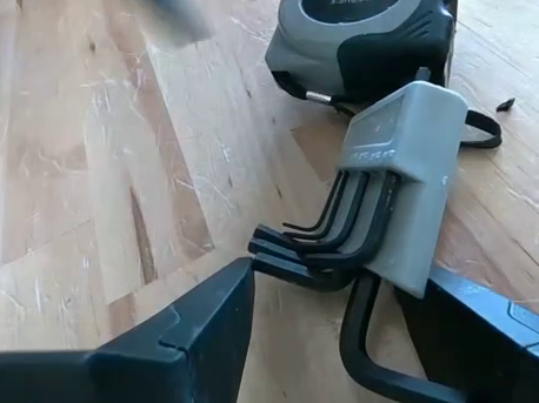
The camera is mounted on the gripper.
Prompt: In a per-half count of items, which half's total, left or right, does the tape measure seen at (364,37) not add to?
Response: Left.

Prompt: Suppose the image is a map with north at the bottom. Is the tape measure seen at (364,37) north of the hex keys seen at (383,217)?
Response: No.

